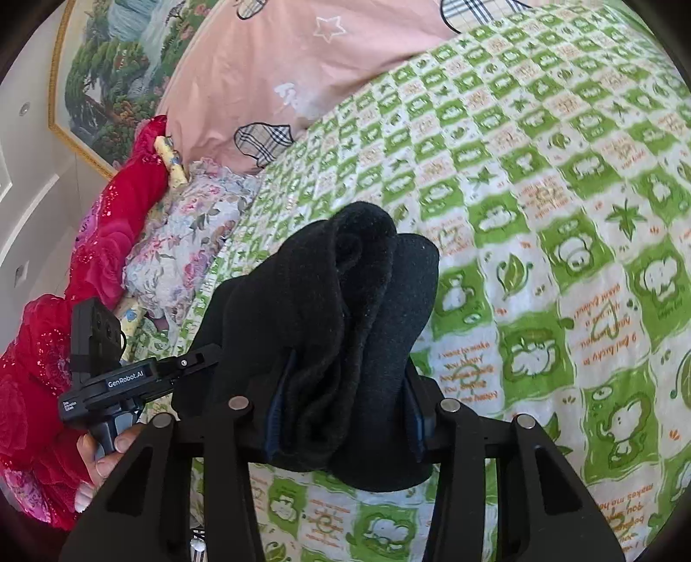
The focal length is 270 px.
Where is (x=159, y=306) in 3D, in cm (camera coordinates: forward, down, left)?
(53.3, 5.3, 44.6)

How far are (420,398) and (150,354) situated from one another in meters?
0.699

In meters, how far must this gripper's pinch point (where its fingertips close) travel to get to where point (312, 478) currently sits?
0.099

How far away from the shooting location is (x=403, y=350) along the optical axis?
0.099 metres

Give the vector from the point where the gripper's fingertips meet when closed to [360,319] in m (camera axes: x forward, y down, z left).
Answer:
(-0.028, -0.023, -0.006)

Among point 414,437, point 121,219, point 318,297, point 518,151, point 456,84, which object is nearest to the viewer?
point 414,437

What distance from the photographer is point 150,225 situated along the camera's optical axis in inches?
21.37

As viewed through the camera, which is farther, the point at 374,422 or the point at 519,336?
the point at 519,336

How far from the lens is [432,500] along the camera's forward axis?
3.70 inches

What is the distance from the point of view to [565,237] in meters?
0.109

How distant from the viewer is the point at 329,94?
419 mm

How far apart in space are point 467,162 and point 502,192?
0.062 metres

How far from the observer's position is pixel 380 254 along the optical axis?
4.42 inches

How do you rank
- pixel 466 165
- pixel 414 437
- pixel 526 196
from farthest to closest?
pixel 466 165
pixel 526 196
pixel 414 437

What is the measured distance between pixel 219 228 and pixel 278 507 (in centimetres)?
58.2

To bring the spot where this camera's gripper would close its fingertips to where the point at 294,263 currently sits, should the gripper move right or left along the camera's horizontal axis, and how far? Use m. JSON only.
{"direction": "left", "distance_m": 0.022}

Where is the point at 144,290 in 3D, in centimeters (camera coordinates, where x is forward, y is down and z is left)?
(51.1, 1.4, 48.0)

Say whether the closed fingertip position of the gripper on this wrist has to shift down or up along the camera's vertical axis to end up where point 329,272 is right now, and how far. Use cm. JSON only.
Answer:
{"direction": "up", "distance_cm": 4.1}

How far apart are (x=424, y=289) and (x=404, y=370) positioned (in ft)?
0.124

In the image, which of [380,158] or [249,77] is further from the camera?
[249,77]

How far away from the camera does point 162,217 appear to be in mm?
570

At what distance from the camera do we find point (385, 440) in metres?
0.086

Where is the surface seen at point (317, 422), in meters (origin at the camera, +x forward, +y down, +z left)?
(0.089, 0.051, 0.009)

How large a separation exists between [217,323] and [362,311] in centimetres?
20.2

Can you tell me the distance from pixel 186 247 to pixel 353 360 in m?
0.609

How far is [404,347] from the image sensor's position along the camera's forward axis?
0.100 meters

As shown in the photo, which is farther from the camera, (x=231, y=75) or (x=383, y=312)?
(x=231, y=75)
